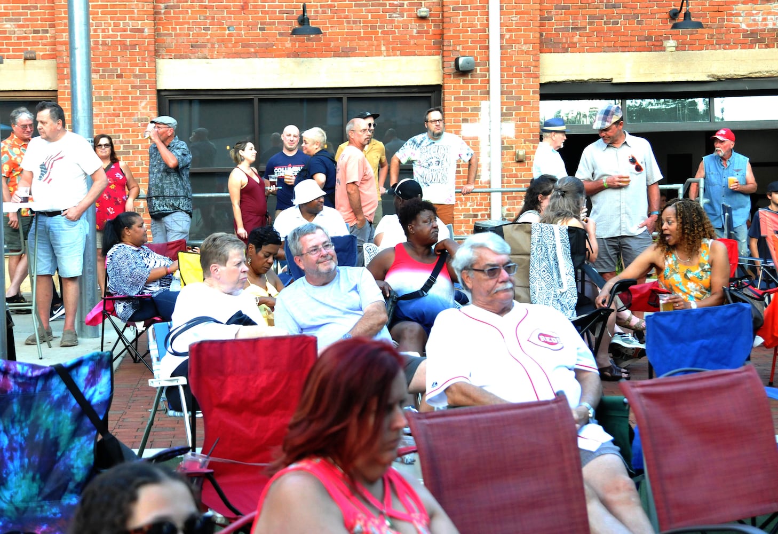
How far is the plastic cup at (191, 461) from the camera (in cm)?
357.0
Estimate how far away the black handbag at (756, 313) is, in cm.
636.3
